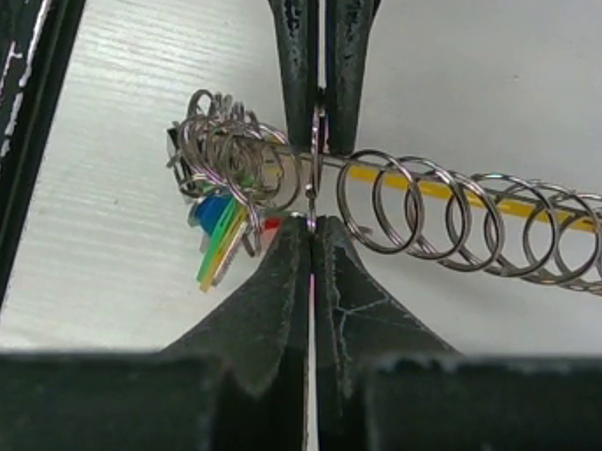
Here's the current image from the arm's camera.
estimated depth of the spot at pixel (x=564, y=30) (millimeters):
297
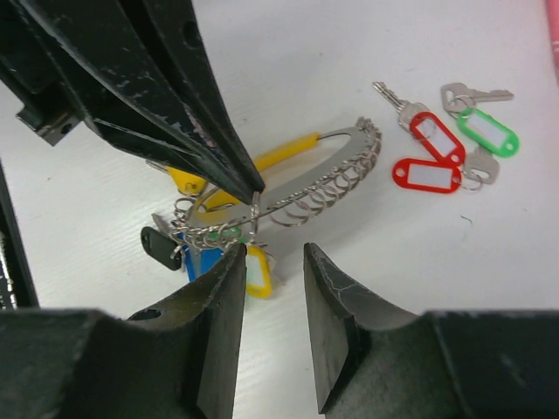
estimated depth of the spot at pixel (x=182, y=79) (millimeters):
122
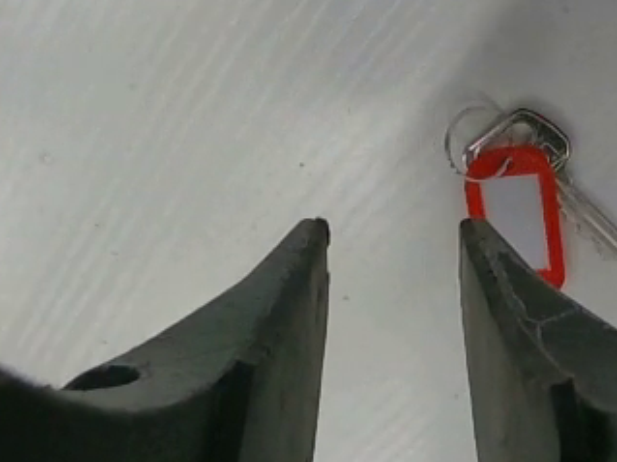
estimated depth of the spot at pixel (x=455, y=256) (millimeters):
197
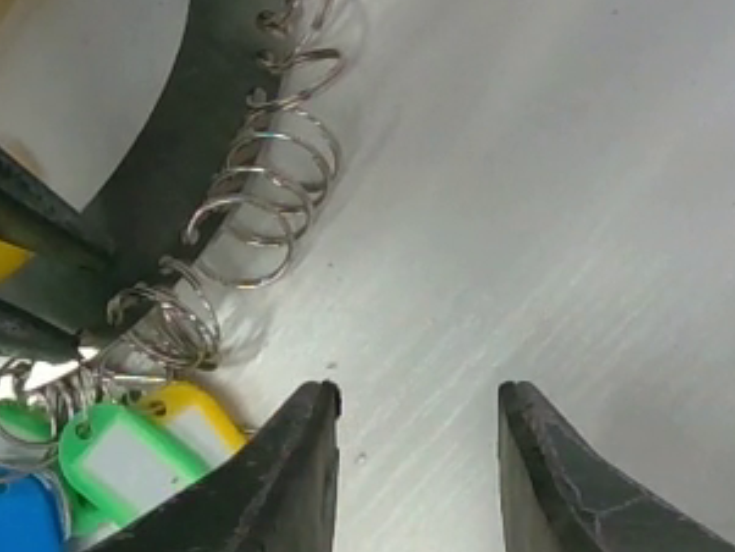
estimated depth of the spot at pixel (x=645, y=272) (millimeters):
189
